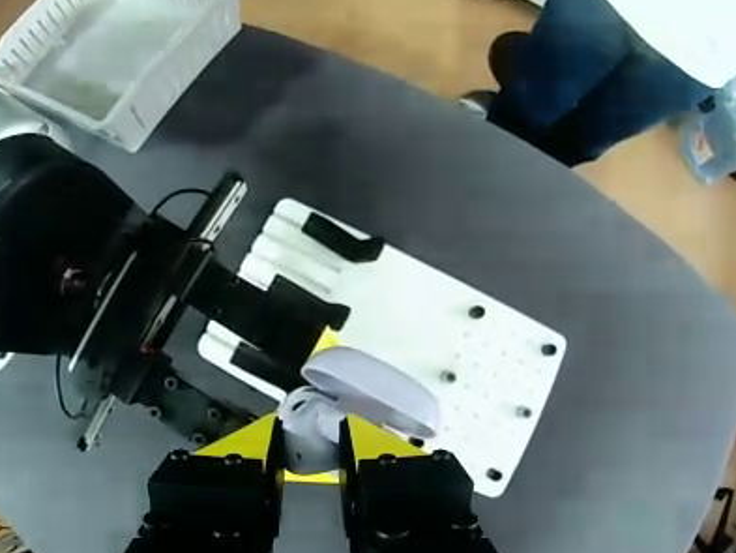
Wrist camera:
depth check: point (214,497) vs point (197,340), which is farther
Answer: point (197,340)
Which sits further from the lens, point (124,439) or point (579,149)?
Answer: point (579,149)
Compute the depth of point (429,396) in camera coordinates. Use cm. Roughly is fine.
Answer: 12
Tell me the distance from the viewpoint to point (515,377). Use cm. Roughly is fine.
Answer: 33
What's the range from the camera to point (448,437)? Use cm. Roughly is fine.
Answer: 31
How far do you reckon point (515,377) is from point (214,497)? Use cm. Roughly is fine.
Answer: 31
